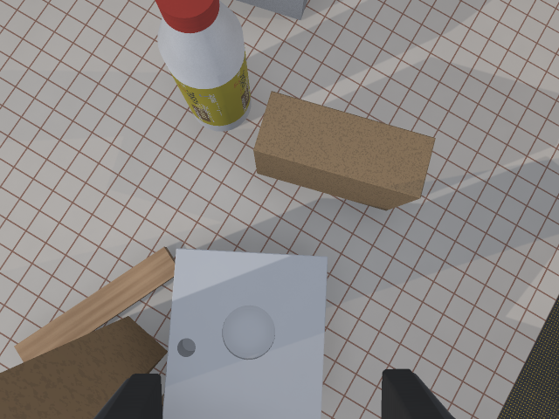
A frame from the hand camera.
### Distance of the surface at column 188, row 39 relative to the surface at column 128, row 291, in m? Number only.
0.193

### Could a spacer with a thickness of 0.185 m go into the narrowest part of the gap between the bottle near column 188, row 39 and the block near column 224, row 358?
no

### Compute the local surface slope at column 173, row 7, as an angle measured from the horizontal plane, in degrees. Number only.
0

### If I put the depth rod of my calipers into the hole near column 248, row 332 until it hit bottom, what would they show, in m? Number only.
0.003

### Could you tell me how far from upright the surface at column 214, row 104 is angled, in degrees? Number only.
0

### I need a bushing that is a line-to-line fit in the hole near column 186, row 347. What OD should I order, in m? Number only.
0.012

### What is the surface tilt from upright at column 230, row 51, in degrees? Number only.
23

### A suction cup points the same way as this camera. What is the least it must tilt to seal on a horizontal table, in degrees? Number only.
6

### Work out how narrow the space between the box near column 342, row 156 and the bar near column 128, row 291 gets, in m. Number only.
0.094

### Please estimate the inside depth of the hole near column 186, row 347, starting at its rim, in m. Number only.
0.015

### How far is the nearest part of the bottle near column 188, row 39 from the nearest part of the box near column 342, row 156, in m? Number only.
0.022

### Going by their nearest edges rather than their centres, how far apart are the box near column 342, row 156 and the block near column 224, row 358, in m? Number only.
0.051

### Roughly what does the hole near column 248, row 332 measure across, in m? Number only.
0.034

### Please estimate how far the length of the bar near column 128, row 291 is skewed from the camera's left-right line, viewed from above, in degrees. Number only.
34

